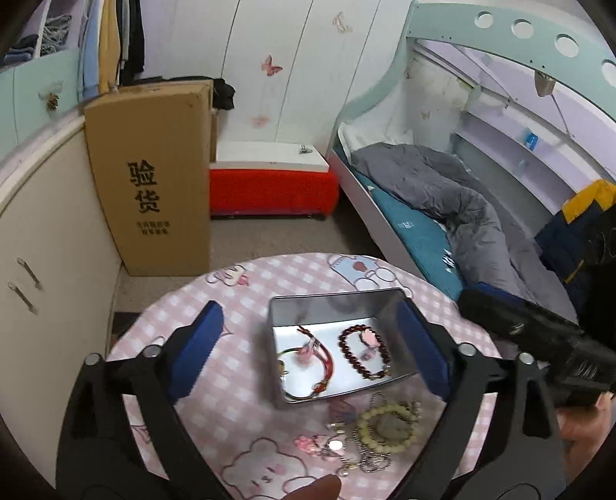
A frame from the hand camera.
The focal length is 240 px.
> Which one is deeper in the image, the spot at x=266, y=244 or the spot at x=461, y=337? Return JSON.
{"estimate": "spot at x=266, y=244"}
> Report the depth value at the spot at x=474, y=189. Measure in cm. Return JSON.
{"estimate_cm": 118}
> Estimate the camera's range to the spot at x=243, y=140. Measure in cm. Return JSON.
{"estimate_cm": 136}
> So how far away from us is the spot at x=429, y=61 in this picture? Measure in cm. Return JSON.
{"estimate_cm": 119}
> How far is the spot at x=442, y=98 from where the picture was taken? Measure in cm. Return JSON.
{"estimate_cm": 143}
> Give me the range from the camera to the spot at x=369, y=114. Measure in cm. Return JSON.
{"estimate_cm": 143}
> How far is the spot at x=429, y=61 to the spot at x=461, y=337? Measure in cm. Return JSON.
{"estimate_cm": 179}
> I need the actual distance from the spot at x=442, y=98 to the spot at x=243, y=140, not the on-screen one. Measure in cm. Return JSON.
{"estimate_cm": 154}
